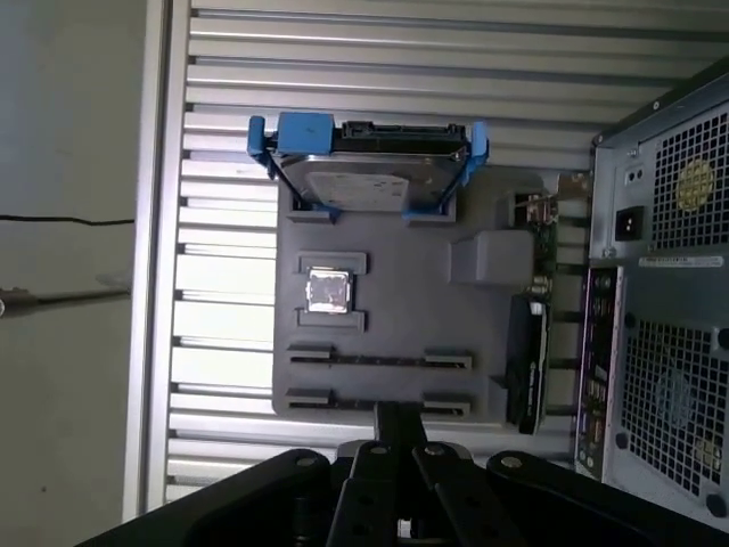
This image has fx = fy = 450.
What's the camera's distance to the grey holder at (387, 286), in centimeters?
I'd say 36.7 centimeters.
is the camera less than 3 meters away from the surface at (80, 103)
yes
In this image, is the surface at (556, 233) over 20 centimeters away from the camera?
yes
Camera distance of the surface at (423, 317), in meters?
Depth: 0.367 meters.
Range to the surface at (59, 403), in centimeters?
Roughly 119.6 centimeters.
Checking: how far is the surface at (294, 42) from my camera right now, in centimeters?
Around 37.4 centimeters.
